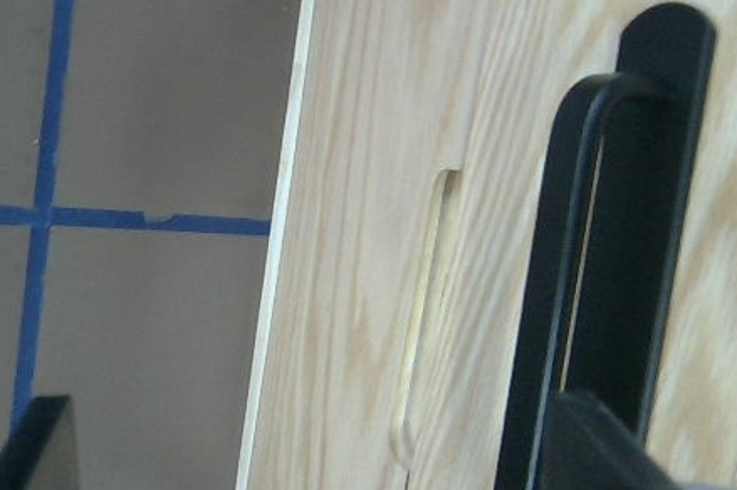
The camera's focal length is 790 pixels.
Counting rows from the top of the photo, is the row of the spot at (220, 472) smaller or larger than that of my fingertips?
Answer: larger
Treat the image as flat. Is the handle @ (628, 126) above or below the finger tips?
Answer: above
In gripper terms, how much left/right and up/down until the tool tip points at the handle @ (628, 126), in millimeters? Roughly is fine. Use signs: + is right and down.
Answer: (+94, -52)
